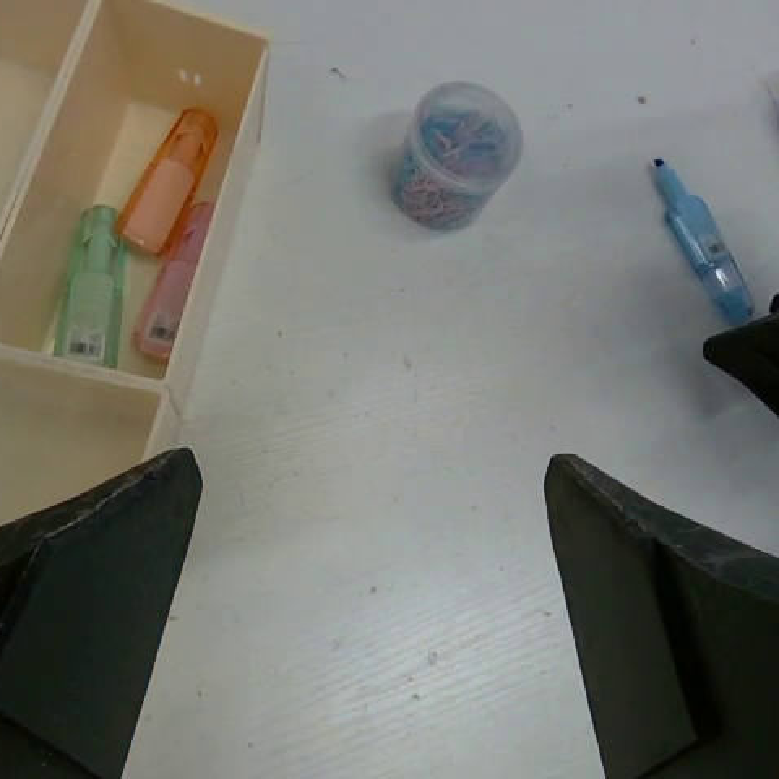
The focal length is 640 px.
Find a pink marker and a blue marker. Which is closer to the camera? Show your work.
Pink marker: pixel (164, 309), depth ≈ 30.1 cm
Blue marker: pixel (690, 219), depth ≈ 39.6 cm
Depths: 30.1 < 39.6
Answer: pink marker
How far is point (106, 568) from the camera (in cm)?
10.5
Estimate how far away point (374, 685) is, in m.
0.306
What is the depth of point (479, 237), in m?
0.371
